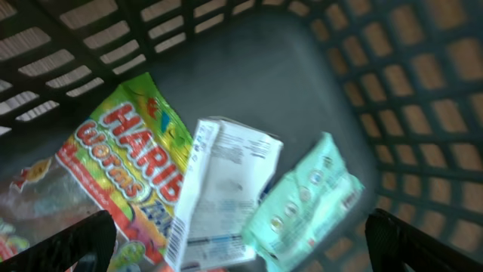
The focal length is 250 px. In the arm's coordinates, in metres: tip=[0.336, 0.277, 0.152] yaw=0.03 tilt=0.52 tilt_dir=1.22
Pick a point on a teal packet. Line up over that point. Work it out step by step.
Teal packet: pixel (309, 202)
Spot straight below the gripper: (215, 184)
Error right in the image ≈ 0.082 m
Error up in the image ≈ -0.019 m
Image right, in the arm's axes = (cos(yaw), sin(yaw)) = (cos(0.03), sin(0.03)) = (1.000, 0.030)
Image up, in the arm's axes = (-sin(yaw), cos(yaw)) = (-0.030, 1.000)
Move = error right × image right + error up × image up = 0.082 × (1.000, 0.030) + (-0.019) × (-0.030, 1.000) = (0.083, -0.017) m
New position = tip + move = (0.336, 0.277) + (0.083, -0.017) = (0.419, 0.260) m
Length of the move = √(0.083² + (-0.017)²) = 0.085 m
Lined up to begin with (within 0.02 m)? 0.085 ≥ 0.02, so no
